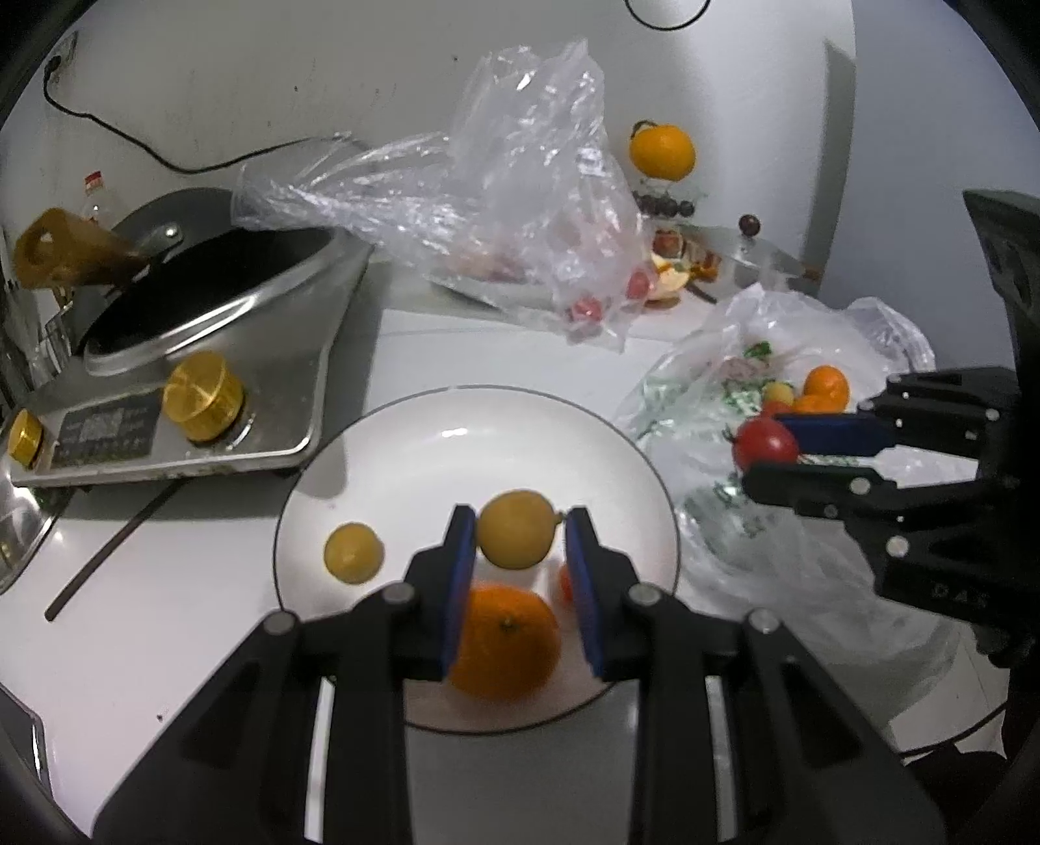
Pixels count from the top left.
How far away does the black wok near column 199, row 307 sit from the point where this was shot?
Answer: 19.4 centimetres
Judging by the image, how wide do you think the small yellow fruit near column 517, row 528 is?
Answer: 2.4 centimetres
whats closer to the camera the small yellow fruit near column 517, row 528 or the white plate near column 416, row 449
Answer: The small yellow fruit
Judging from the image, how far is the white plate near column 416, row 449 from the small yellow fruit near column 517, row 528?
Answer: 11.7 centimetres
